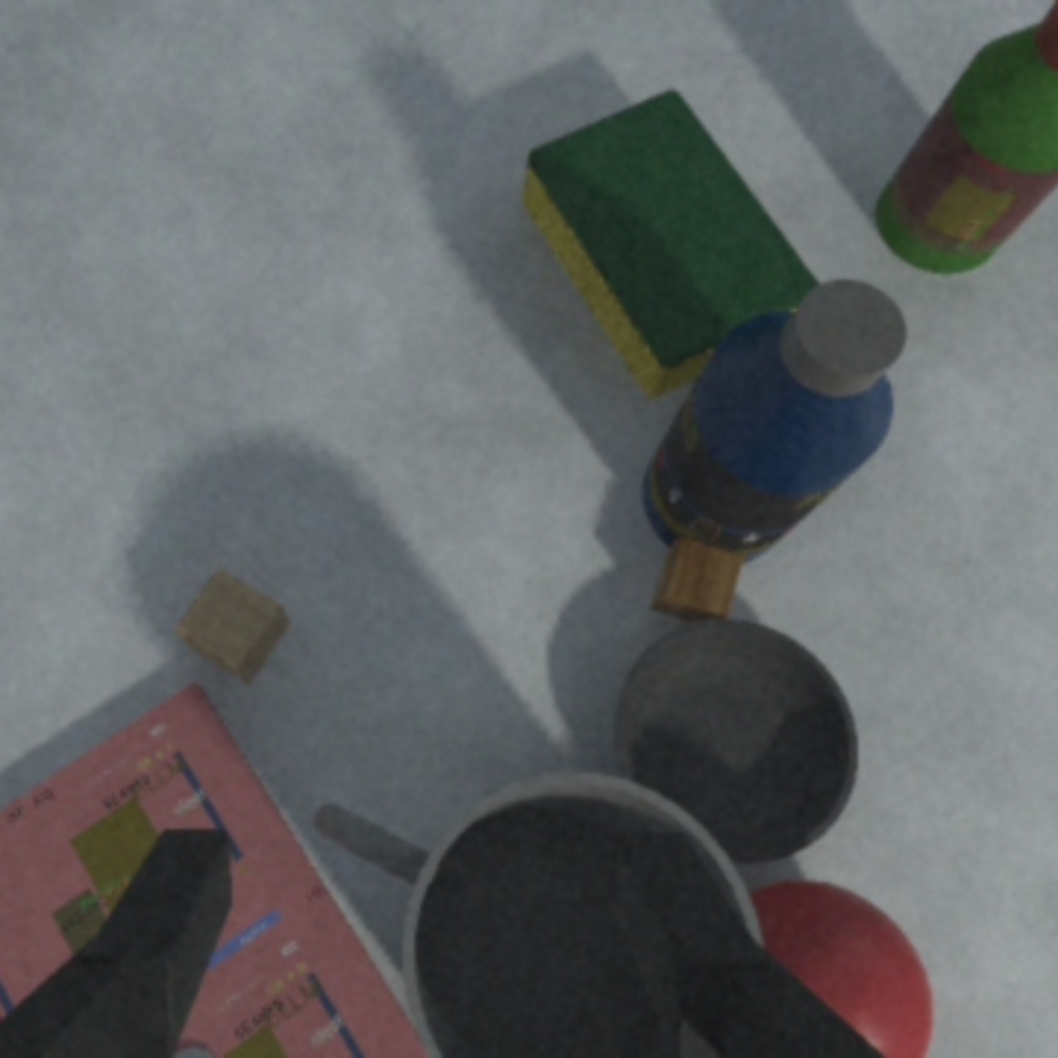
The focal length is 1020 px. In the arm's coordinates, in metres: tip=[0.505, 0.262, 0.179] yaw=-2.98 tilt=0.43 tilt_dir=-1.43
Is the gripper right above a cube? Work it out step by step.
Cube: pixel (233, 624)
Where the gripper would land: (419, 872)
Offset right in the image ≈ -0.065 m
Offset up in the image ≈ 0.085 m
Image right, in the arm's axes = (cos(yaw), sin(yaw)) = (cos(-2.98), sin(-2.98)) = (-0.987, -0.161)
Image up, in the arm's axes = (-sin(yaw), cos(yaw)) = (0.161, -0.987)
Move = offset right × image right + offset up × image up = -0.065 × (-0.987, -0.161) + 0.085 × (0.161, -0.987) = (0.078, -0.073) m
Goal = tip + move = (0.505, 0.262) + (0.078, -0.073) = (0.583, 0.189) m
Distance to move = √(0.078² + (-0.073)²) = 0.107 m
Lined up (within 0.02 m)? 0.107 ≥ 0.02, so no
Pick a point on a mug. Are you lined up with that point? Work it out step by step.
Mug: pixel (530, 918)
Where the gripper would land: (419, 872)
Offset right in the image ≈ 0.039 m
Offset up in the image ≈ -0.014 m
Image right, in the arm's axes = (cos(yaw), sin(yaw)) = (cos(-2.98), sin(-2.98)) = (-0.987, -0.161)
Image up, in the arm's axes = (-sin(yaw), cos(yaw)) = (0.161, -0.987)
Move = offset right × image right + offset up × image up = 0.039 × (-0.987, -0.161) + (-0.014) × (0.161, -0.987) = (-0.041, 0.008) m
Goal = tip + move = (0.505, 0.262) + (-0.041, 0.008) = (0.464, 0.270) m
Distance to move = √((-0.041)² + 0.008²) = 0.042 m
Lined up (within 0.02 m)? 0.042 ≥ 0.02, so no
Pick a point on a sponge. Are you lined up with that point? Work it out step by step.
Sponge: pixel (659, 236)
Where the gripper would land: (419, 872)
Offset right in the image ≈ 0.098 m
Offset up in the image ≈ 0.242 m
Image right, in the arm's axes = (cos(yaw), sin(yaw)) = (cos(-2.98), sin(-2.98)) = (-0.987, -0.161)
Image up, in the arm's axes = (-sin(yaw), cos(yaw)) = (0.161, -0.987)
Move = offset right × image right + offset up × image up = 0.098 × (-0.987, -0.161) + 0.242 × (0.161, -0.987) = (-0.058, -0.255) m
Goal = tip + move = (0.505, 0.262) + (-0.058, -0.255) = (0.447, 0.007) m
Distance to move = √((-0.058)² + (-0.255)²) = 0.262 m
Lined up (within 0.02 m)? 0.262 ≥ 0.02, so no
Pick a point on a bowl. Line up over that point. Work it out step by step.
Bowl: pixel (739, 736)
Where the gripper would land: (419, 872)
Offset right in the image ≈ 0.118 m
Offset up in the image ≈ 0.049 m
Image right, in the arm's axes = (cos(yaw), sin(yaw)) = (cos(-2.98), sin(-2.98)) = (-0.987, -0.161)
Image up, in the arm's axes = (-sin(yaw), cos(yaw)) = (0.161, -0.987)
Move = offset right × image right + offset up × image up = 0.118 × (-0.987, -0.161) + 0.049 × (0.161, -0.987) = (-0.109, -0.067) m
Goal = tip + move = (0.505, 0.262) + (-0.109, -0.067) = (0.396, 0.195) m
Distance to move = √((-0.109)² + (-0.067)²) = 0.128 m
Lined up before moving (within 0.02 m)? 0.128 ≥ 0.02, so no
